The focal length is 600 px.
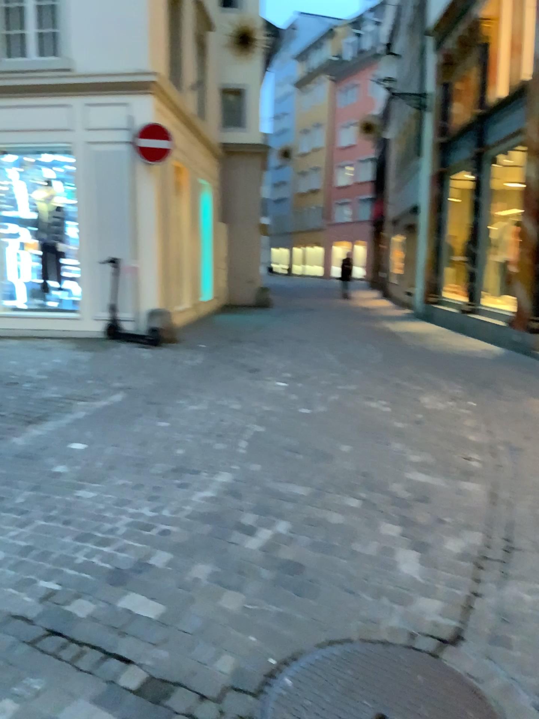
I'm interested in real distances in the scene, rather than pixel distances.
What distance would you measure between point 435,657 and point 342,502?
1174mm

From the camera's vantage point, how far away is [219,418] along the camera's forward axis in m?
4.62

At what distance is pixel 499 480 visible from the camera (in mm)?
3510

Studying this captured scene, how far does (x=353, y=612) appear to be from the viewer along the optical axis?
2.23m

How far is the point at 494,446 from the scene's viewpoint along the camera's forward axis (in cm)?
409

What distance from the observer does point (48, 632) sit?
81.3 inches

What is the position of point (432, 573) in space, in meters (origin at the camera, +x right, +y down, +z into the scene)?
(0.68, 0.92, 2.50)

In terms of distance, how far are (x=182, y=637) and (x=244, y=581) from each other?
401 millimetres

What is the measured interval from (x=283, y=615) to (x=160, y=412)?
278cm

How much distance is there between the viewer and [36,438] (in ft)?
13.9

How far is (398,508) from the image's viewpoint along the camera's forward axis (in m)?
3.10

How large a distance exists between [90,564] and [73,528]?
379 mm

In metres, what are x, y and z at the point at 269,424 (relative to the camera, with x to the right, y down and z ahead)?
(0.01, 0.54, 4.47)

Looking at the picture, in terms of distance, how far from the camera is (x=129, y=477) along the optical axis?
3.45 meters

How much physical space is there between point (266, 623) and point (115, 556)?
77cm

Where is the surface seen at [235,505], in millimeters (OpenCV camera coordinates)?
(-167, 792, 3086)

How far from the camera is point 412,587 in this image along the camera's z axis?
240 cm
